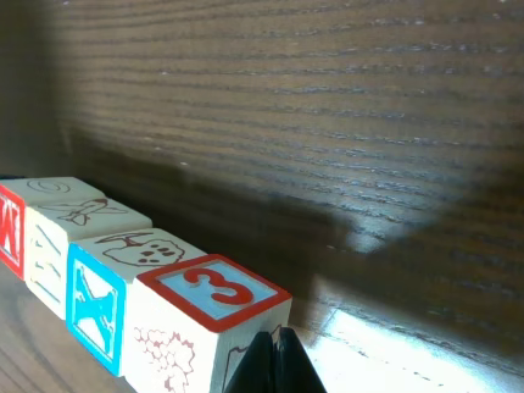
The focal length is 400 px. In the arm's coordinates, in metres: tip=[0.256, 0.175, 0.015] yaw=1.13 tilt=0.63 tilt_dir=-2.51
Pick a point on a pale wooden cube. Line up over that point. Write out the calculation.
Pale wooden cube: at (204, 304)
Spot straight below the gripper: (314, 323)
Offset right in the image ≈ -0.013 m
Offset up in the image ≈ 0.014 m
Image right, in the arm's axes = (cos(yaw), sin(yaw)) = (cos(1.13), sin(1.13)) = (0.427, 0.904)
Image up, in the arm's axes = (-sin(yaw), cos(yaw)) = (-0.904, 0.427)
Move = offset right * image right + offset up * image up = -0.013 * (0.427, 0.904) + 0.014 * (-0.904, 0.427) = (-0.018, -0.006) m
New position = tip + move = (0.256, 0.175) + (-0.018, -0.006) = (0.238, 0.169) m
Distance to move = sqrt((-0.018)^2 + (-0.006)^2) = 0.019 m
Lined up already (within 0.02 m)? 0.019 < 0.02, so yes
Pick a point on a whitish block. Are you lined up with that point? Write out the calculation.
Whitish block: at (110, 258)
Spot straight below the gripper: (314, 323)
Offset right in the image ≈ -0.047 m
Offset up in the image ≈ 0.021 m
Image right, in the arm's axes = (cos(yaw), sin(yaw)) = (cos(1.13), sin(1.13)) = (0.427, 0.904)
Image up, in the arm's axes = (-sin(yaw), cos(yaw)) = (-0.904, 0.427)
Move = offset right * image right + offset up * image up = -0.047 * (0.427, 0.904) + 0.021 * (-0.904, 0.427) = (-0.039, -0.034) m
New position = tip + move = (0.256, 0.175) + (-0.039, -0.034) = (0.217, 0.141) m
Distance to move = sqrt((-0.039)^2 + (-0.034)^2) = 0.052 m
Lined up (within 0.02 m)? 0.052 >= 0.02, so no
